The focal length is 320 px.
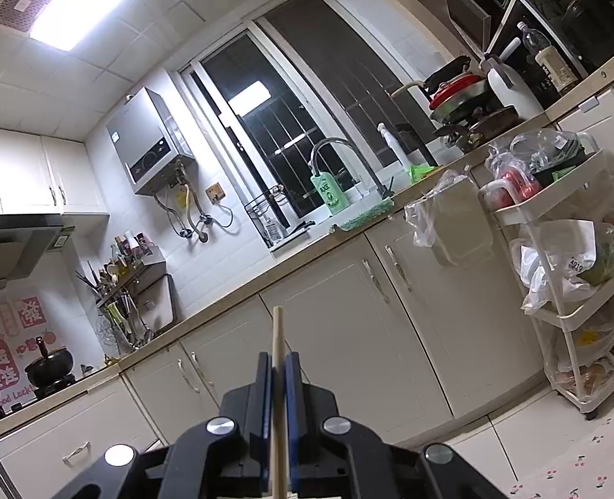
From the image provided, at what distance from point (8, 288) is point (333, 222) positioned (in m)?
1.789

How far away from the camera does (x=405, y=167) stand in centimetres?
137.2

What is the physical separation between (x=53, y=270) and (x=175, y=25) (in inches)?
66.33

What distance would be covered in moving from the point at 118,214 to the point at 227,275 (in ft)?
2.773

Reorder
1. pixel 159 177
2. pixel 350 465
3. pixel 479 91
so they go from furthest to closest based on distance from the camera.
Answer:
pixel 159 177
pixel 479 91
pixel 350 465

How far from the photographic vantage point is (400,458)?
0.063 meters

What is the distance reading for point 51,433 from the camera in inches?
27.06

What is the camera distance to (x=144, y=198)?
170.2 centimetres

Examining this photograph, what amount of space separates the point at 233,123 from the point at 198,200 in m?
0.492

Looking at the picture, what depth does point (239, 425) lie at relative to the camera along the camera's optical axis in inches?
2.87

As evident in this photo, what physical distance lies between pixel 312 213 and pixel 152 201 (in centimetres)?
91.4

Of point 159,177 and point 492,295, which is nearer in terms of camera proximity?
point 492,295

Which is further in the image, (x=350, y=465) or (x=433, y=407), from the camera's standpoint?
(x=433, y=407)

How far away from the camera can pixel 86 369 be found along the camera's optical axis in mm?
1397

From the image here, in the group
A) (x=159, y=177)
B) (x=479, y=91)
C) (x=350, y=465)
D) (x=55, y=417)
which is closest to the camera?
(x=350, y=465)

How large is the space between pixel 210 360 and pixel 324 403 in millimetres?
1053

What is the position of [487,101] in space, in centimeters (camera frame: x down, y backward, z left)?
(-55.1, -96.1, -66.1)

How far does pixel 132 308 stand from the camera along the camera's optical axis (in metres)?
1.589

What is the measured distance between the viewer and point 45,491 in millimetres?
522

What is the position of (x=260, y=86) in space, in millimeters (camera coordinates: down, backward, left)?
(-952, -1704, 247)

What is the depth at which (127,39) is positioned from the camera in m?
1.320

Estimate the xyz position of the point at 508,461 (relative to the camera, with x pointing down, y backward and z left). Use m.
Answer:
(0.538, -0.604, -0.562)

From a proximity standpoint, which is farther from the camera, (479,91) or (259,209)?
(259,209)
